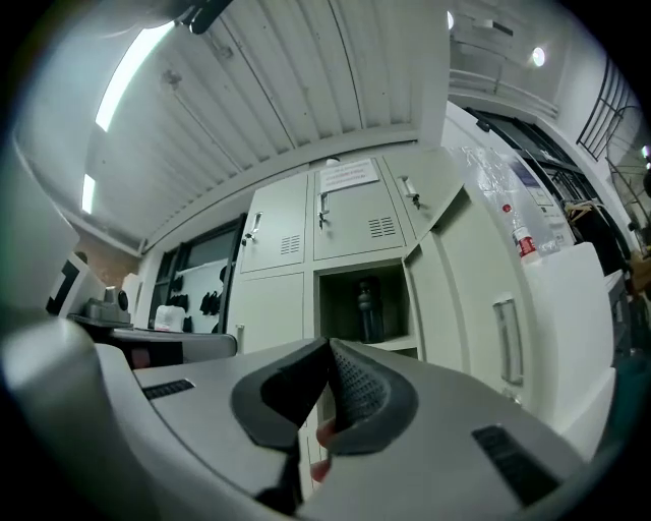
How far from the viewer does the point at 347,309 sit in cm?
52.0

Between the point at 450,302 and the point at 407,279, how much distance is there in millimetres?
158

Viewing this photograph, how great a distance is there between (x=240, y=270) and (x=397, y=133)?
1.787 meters

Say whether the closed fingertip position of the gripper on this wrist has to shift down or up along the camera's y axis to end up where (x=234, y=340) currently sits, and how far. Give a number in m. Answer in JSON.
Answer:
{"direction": "down", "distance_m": 0.027}

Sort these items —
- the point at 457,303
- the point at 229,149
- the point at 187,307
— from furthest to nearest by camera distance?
1. the point at 187,307
2. the point at 229,149
3. the point at 457,303

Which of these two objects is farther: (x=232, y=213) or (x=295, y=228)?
(x=232, y=213)

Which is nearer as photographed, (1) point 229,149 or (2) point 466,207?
(2) point 466,207

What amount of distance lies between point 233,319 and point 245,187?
1.744 meters

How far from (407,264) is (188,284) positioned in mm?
2864

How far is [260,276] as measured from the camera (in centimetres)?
49.5

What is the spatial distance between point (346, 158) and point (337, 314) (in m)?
1.520

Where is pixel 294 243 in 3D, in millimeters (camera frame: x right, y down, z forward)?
(-113, -57, 507)

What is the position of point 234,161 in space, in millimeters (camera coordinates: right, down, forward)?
(-1162, -1232, 1540)

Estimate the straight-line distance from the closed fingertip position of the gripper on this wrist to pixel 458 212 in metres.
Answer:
0.245

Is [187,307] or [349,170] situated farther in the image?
[187,307]

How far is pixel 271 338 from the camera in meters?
0.400

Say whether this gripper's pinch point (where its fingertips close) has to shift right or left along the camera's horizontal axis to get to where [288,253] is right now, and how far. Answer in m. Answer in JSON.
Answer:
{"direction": "left", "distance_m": 0.125}

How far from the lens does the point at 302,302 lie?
16.38 inches

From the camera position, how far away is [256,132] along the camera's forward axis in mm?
1288

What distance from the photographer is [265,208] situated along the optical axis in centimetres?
63.6

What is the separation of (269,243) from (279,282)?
16.5 centimetres

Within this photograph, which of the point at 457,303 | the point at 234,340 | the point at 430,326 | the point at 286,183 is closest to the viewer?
the point at 234,340

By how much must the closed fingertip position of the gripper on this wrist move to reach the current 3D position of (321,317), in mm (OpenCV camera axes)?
(-11, 110, 315)

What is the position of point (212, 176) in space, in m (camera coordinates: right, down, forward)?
(-1.588, -1.150, 1.656)

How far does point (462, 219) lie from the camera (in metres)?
0.176

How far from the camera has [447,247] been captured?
0.222 meters

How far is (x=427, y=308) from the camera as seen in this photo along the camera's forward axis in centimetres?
28.9
